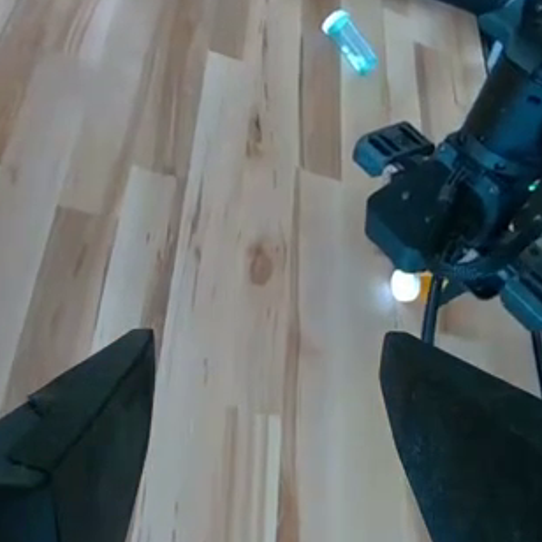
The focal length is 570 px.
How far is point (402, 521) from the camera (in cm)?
38.1
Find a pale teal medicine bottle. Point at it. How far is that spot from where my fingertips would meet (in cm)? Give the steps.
Where the fingertips would meet: pixel (280, 360), depth ≈ 11.0 cm
Pale teal medicine bottle: pixel (338, 27), depth ≈ 55.9 cm
Forward = object depth - fingertip depth = 55.9 - 11.0 = 44.9 cm
Right of the fingertips ≈ 9.9 cm
Down from the fingertips ≈ -24.8 cm
Straight-line distance = √(forward² + right² + down²) = √(44.9² + 9.9² + (-24.8)²) = 52.2 cm
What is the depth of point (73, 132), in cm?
42.5
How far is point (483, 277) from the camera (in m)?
0.337
